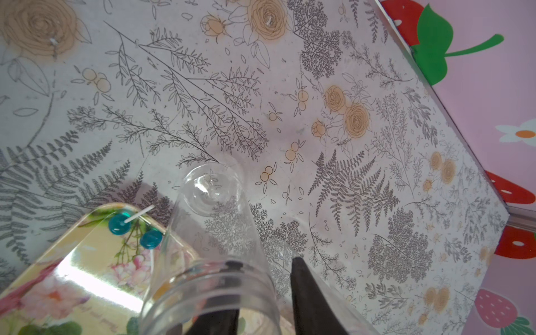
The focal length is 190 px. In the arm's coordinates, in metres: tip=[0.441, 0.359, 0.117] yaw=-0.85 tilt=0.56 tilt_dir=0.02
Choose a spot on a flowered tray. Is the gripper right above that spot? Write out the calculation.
Flowered tray: at (79, 292)
Going straight down, the gripper lands at: (228, 214)
Offset right in the picture ~ -0.117 m
Offset up in the picture ~ -0.047 m
Picture right, in the arm's axes = (cos(yaw), sin(yaw)) = (cos(-0.85), sin(-0.85)) = (0.660, -0.751)
Picture up, in the arm's axes = (-sin(yaw), cos(yaw)) = (0.751, 0.660)
Move = offset right * picture right + offset up * picture up = -0.117 * (0.660, -0.751) + (-0.047) * (0.751, 0.660) = (-0.113, 0.057) m
Goal = tip + move = (0.441, 0.359) + (-0.113, 0.057) = (0.328, 0.416) m
Distance to move = sqrt((-0.113)**2 + 0.057**2) = 0.127 m
Lined up (within 0.02 m)? 0.127 >= 0.02, so no
